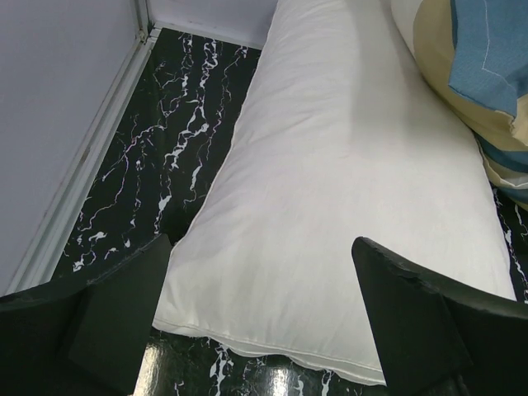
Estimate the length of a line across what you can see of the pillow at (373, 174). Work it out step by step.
True size ~ 37.3 cm
Endpoints: (315, 367), (409, 56)
Size in pixels = sqrt((409 - 315)**2 + (367 - 56)**2) = 325 px
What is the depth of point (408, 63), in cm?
38.5
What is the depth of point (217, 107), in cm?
59.0
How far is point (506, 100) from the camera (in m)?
0.232
